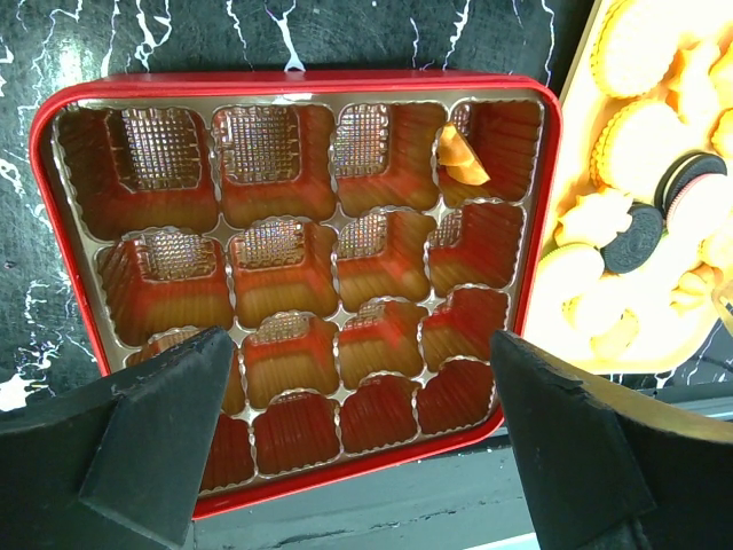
[request] Which of the gripper's sides, right or left, faces away from the black cookie @ x=635, y=245 from the wrist camera's view?
[reply] Left.
[request] Coming at the orange flower-shaped cookie @ x=599, y=217 from the side opposite the gripper: is that from the left or right in the image?
[reply] Right.
